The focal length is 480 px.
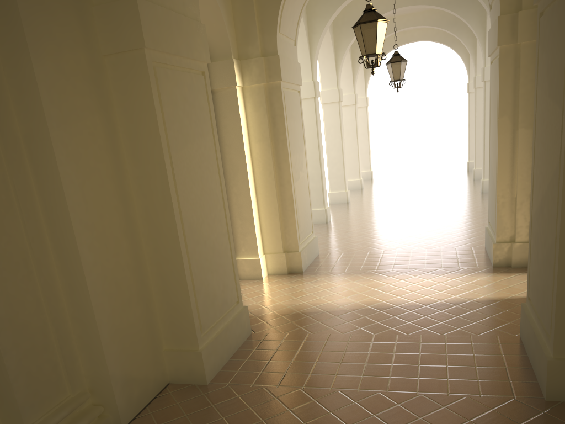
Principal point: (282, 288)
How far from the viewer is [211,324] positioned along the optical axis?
230 inches

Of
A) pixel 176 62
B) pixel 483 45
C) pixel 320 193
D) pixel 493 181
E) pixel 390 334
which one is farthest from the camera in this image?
pixel 483 45

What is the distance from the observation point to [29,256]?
13.9ft

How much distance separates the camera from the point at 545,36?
446 cm

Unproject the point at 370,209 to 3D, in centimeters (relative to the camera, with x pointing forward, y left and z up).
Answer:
(1602, -292, 264)

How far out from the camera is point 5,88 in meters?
3.99

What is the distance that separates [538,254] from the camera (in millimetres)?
4942

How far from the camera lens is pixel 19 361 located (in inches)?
162

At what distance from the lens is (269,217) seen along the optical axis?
9.44 m

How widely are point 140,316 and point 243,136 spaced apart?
479cm

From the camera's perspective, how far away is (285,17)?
8.68 m

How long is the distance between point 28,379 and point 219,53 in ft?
21.5

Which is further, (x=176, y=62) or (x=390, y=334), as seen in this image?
(x=390, y=334)

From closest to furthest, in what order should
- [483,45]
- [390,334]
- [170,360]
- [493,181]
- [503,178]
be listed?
[170,360]
[390,334]
[503,178]
[493,181]
[483,45]

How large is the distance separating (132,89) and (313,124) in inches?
382

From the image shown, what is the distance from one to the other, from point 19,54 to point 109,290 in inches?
83.3

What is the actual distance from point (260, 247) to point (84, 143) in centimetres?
529

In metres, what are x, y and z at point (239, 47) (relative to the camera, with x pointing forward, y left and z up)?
(8.58, 0.77, 4.29)

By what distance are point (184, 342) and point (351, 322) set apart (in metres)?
2.52

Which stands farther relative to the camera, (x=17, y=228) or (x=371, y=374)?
(x=371, y=374)

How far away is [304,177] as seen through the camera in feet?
33.1

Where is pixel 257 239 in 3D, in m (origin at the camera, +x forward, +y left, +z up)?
(9.40, 0.48, 0.97)

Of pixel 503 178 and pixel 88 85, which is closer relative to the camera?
pixel 88 85
